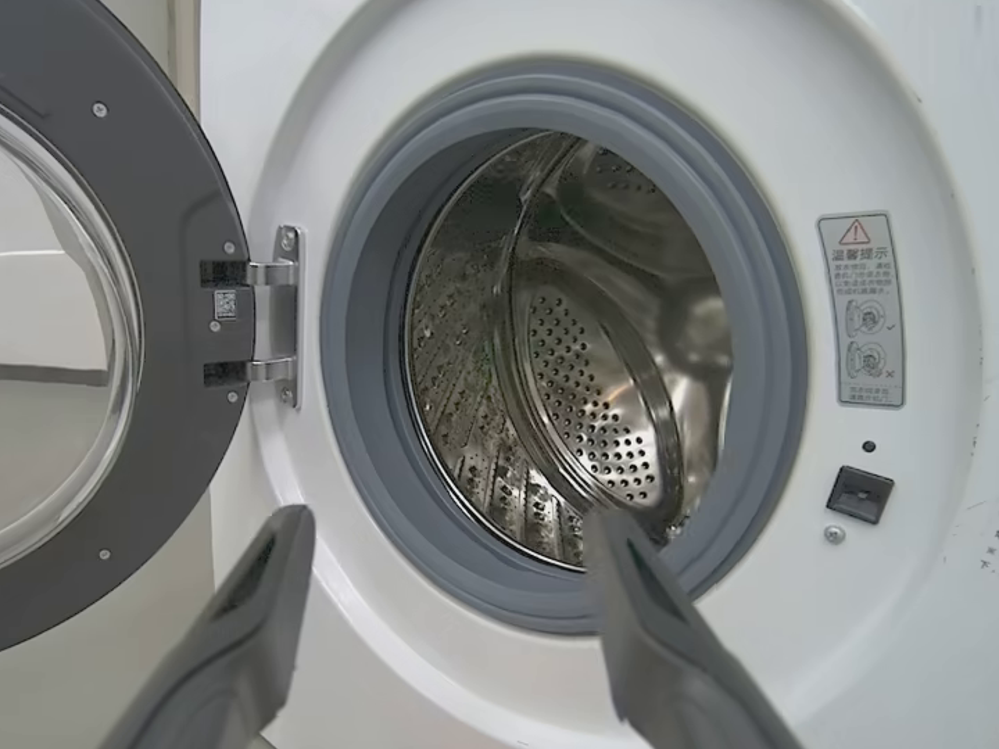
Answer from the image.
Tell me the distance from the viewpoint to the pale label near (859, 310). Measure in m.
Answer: around 0.284 m
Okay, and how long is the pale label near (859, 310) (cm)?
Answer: around 8.3 cm
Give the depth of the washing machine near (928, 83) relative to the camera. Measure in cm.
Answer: around 24.1 cm
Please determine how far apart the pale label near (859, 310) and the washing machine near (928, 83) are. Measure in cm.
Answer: around 8.9 cm
